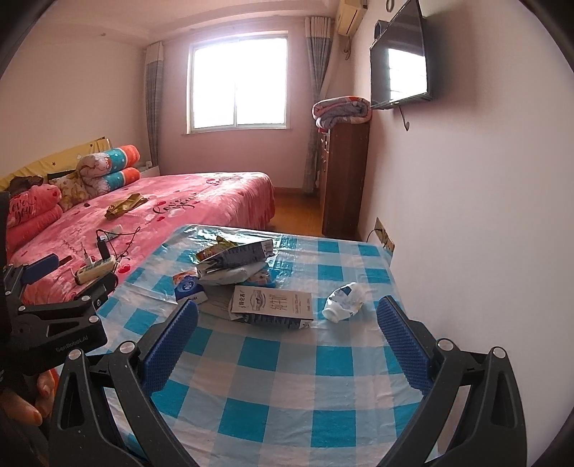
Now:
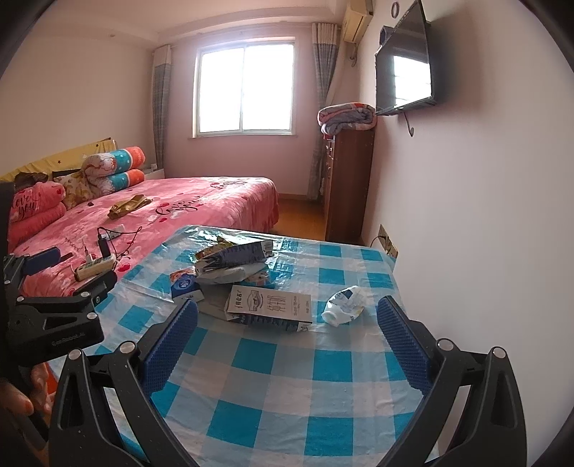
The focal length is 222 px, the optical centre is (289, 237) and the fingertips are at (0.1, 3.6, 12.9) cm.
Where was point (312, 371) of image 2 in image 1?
[314, 367]
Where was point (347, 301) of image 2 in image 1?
[346, 298]
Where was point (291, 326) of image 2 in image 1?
[293, 324]
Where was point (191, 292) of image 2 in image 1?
[195, 293]
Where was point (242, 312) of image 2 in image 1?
[246, 312]
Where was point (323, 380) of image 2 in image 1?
[325, 375]
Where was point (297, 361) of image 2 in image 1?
[300, 358]
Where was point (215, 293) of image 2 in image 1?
[218, 294]
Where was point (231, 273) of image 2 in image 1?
[234, 275]
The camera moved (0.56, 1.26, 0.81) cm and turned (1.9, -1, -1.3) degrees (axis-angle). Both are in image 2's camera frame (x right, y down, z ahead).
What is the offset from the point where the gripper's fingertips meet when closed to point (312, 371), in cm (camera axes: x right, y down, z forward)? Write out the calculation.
In image 1: (314, 367)
Lens distortion: too large to triangulate
Estimated depth ≈ 26.2 cm
Right of the camera ≈ 3.1 cm
Down from the camera ≈ 18.2 cm
Offset = (right, down, depth) - fingertips = (3.1, 18.2, 26.2) - (0.1, 3.6, 12.9) = (3.0, 14.6, 13.3) cm
Is that point where the fingertips would close? no
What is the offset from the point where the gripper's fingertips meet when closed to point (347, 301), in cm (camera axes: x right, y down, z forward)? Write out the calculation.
In image 1: (346, 298)
Lens distortion: small
Corrected for the turn = (346, 298) rotated by (-1.9, 1, 1.3) degrees = (349, 308)
Shift in y = 308 - 301 = 7 px, too small to triangulate
Estimated depth ≈ 36.6 cm
Right of the camera ≈ 10.1 cm
Down from the camera ≈ 11.1 cm
Offset = (right, down, depth) - fingertips = (10.1, 11.1, 36.6) - (0.1, 3.6, 12.9) = (10.0, 7.5, 23.7) cm
Is that point where the fingertips would close? no
